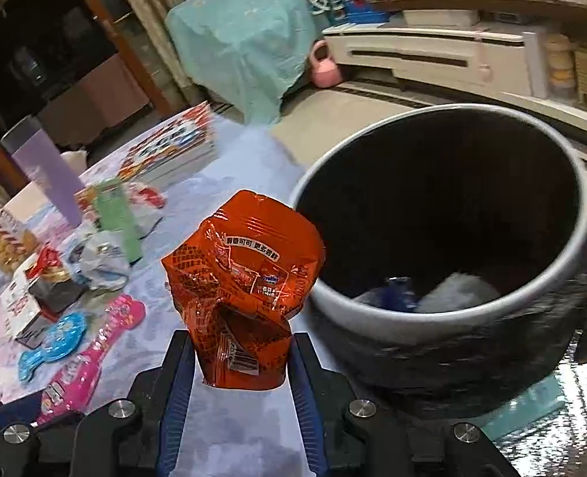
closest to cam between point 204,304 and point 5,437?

point 5,437

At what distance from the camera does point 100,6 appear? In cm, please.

200.1 centimetres.

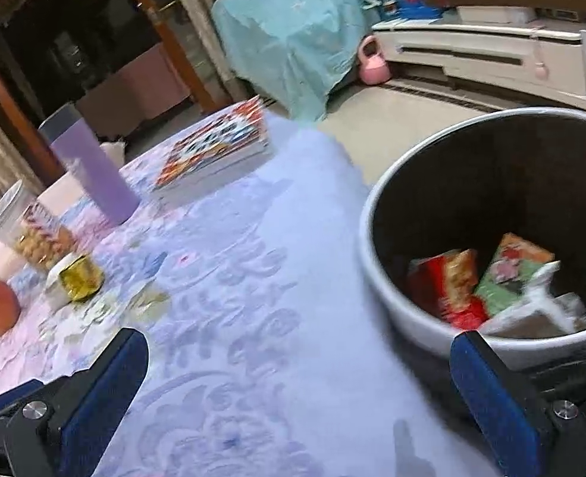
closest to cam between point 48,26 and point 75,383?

point 75,383

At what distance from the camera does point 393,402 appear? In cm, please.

15.7 centimetres.

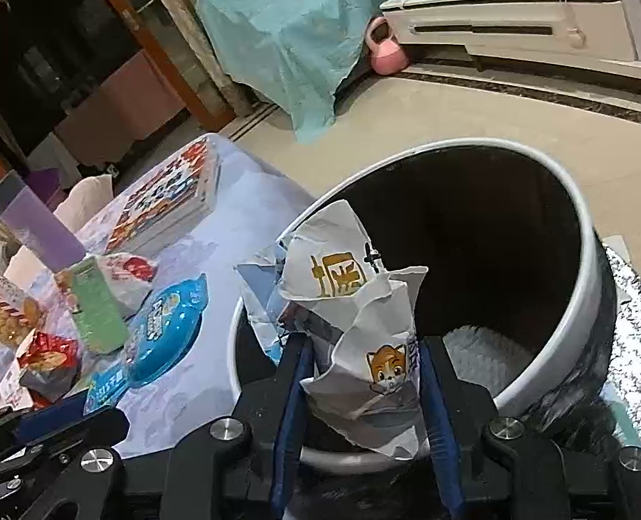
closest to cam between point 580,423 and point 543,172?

point 580,423

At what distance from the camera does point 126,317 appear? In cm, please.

39.9 centimetres.

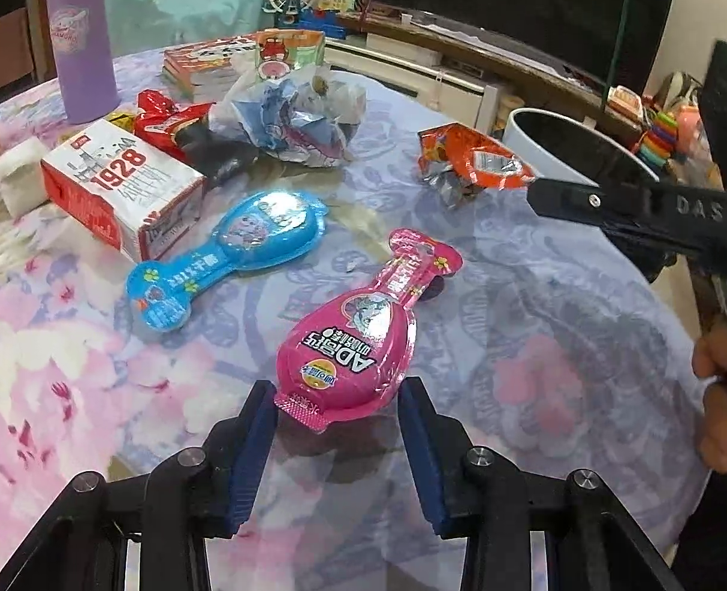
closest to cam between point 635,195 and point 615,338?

point 635,195

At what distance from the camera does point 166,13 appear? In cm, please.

114.7 centimetres.

